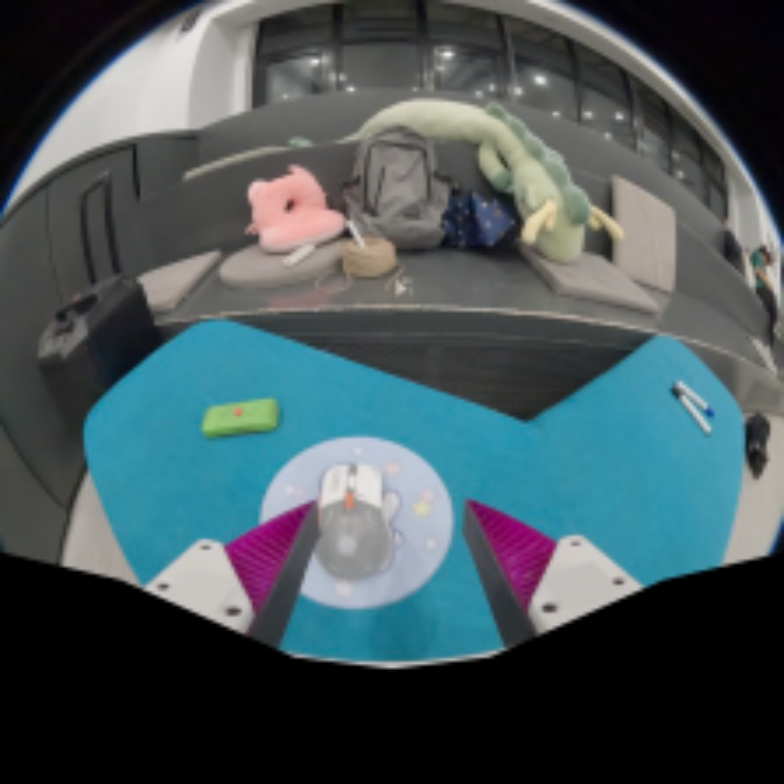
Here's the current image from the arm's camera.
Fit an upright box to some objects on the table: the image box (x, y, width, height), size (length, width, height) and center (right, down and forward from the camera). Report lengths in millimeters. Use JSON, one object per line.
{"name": "green case", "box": [203, 399, 77, 39], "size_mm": [111, 45, 22], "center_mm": [-203, 39, 375]}

